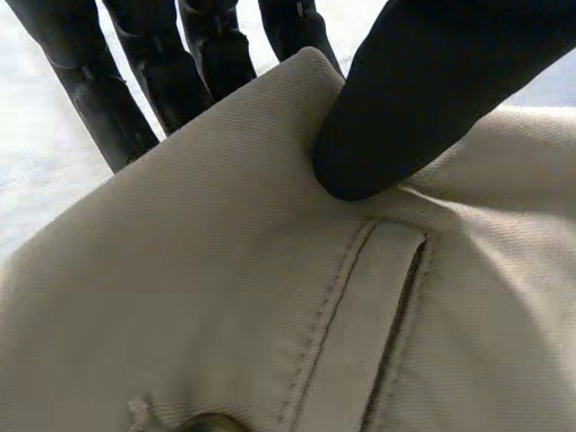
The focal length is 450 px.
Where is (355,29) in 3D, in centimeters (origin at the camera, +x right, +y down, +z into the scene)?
(12.8, -35.3, 83.5)

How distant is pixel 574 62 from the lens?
1019 mm

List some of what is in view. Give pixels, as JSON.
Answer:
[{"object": "beige trousers", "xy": [192, 304]}]

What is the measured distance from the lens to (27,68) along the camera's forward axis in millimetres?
590

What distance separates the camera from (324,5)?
84.0 centimetres

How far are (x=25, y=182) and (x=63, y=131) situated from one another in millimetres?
86

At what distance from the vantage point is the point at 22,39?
1.975 feet

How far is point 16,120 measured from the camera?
22.11 inches

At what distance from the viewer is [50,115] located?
578 mm

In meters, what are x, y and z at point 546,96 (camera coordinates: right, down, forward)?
(0.546, -0.254, 0.947)

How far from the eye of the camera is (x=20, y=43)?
59.8 cm

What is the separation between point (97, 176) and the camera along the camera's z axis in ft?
1.878
